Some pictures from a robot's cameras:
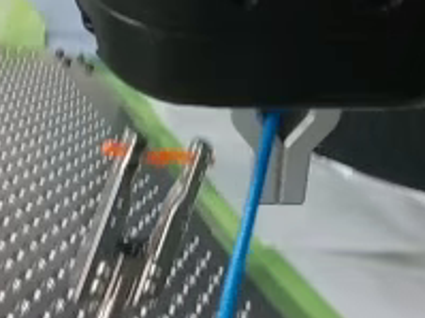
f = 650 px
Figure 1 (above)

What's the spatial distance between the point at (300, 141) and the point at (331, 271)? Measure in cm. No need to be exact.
roughly 40 cm
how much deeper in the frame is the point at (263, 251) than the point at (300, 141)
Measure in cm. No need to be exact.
roughly 37 cm
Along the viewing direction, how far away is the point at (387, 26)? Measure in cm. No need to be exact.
roughly 8 cm
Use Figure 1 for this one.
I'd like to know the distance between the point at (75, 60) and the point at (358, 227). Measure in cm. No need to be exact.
roughly 42 cm
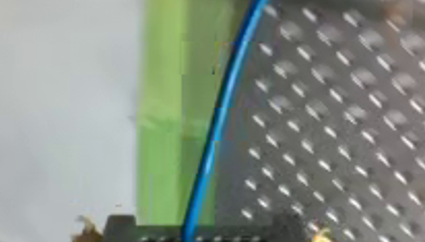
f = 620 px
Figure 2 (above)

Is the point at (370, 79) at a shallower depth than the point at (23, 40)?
yes
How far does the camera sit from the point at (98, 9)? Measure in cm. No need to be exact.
roughly 36 cm
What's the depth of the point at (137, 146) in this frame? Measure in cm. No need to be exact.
roughly 37 cm
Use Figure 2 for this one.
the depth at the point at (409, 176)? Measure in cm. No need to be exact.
roughly 33 cm
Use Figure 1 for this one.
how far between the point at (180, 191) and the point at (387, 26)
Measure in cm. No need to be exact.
roughly 14 cm
